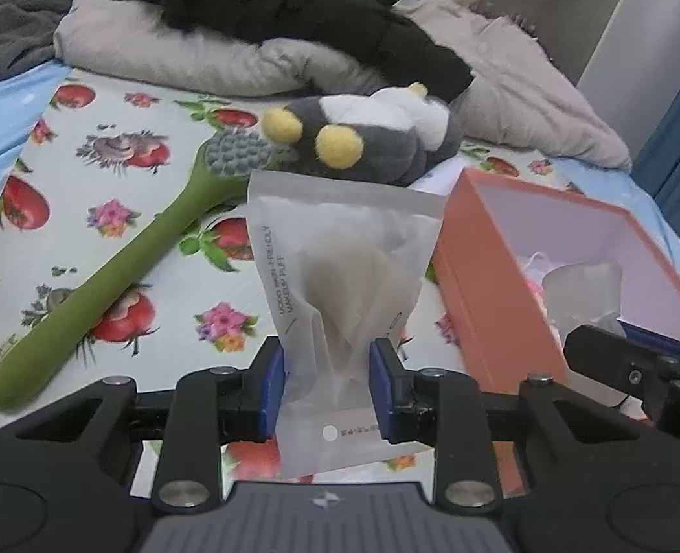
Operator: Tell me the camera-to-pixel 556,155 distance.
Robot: ~99.4 cm
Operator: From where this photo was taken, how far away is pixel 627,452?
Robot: ~6.5 cm
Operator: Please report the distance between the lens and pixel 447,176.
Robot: ~65.9 cm
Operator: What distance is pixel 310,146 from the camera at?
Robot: ~61.5 cm
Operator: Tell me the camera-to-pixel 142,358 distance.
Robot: ~38.4 cm
